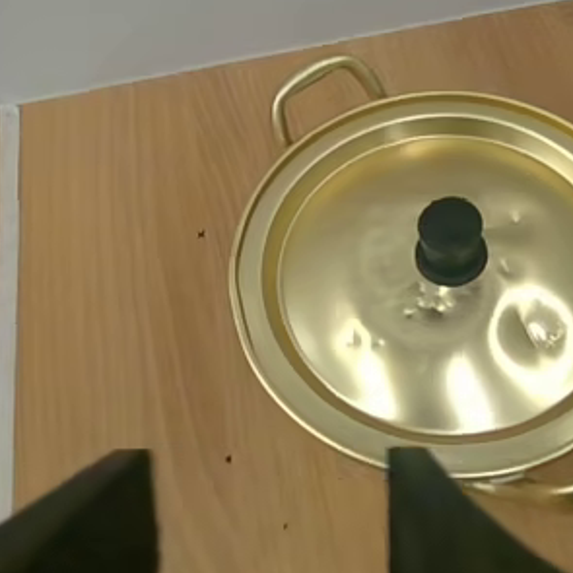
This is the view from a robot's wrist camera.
<question>To reach the lid, which vertical direction in the picture must the small knob travel?</question>
<answer>down</answer>
<question>Compared with 50 millimeters, is the small knob wider? Reply YES or NO.</question>
<answer>NO</answer>
<question>To be horizontally centred in the wrist-camera photo, does the lid need to move right or left?</question>
<answer>left</answer>
<question>In which horizontal direction must the small knob be translated to be centred in the frame?</question>
<answer>left</answer>
